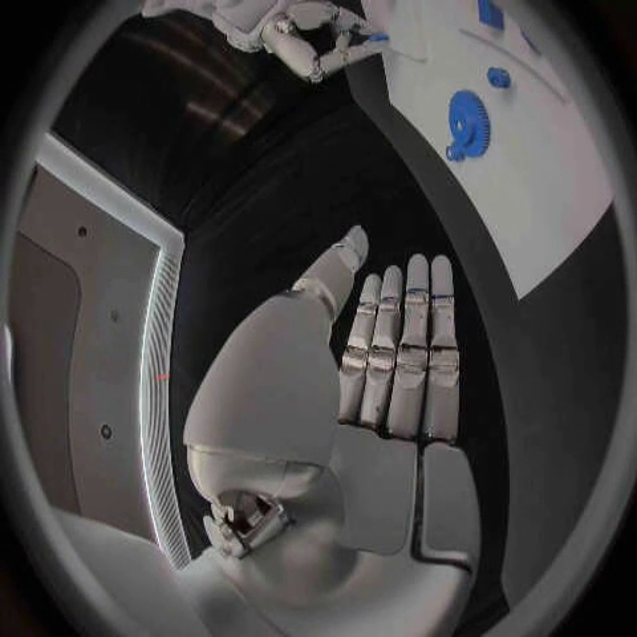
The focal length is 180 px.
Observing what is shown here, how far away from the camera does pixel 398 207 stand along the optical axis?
2.108 feet

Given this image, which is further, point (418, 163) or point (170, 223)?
point (170, 223)

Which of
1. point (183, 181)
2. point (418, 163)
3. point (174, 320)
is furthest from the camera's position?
point (174, 320)

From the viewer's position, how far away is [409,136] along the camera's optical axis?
0.836 feet

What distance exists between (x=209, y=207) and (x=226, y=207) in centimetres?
32.9

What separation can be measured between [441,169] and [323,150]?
0.871 metres

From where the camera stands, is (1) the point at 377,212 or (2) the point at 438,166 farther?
(1) the point at 377,212

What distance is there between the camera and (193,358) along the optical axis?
43.46 inches

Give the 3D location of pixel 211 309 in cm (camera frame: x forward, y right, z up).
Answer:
(105.5, -71.2, 5.0)

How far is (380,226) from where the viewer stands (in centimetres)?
66.7

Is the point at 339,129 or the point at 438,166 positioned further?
the point at 339,129

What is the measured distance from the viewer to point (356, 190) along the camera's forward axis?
2.404ft

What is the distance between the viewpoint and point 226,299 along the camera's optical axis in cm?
99.6

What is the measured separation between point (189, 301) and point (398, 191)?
152.7 cm

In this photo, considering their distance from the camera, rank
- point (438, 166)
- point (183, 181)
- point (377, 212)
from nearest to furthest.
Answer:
point (438, 166) < point (377, 212) < point (183, 181)

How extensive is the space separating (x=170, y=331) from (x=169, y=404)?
0.540 metres

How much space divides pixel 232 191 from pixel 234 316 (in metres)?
0.824

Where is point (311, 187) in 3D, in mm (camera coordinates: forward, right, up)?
(841, -49, 546)

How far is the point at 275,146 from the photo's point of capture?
1024 millimetres

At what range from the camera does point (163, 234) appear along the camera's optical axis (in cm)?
124.3

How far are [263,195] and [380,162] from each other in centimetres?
69.8

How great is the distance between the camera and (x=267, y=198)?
0.969 metres

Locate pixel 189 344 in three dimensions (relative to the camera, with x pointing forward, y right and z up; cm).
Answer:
(114.8, -99.4, -15.2)
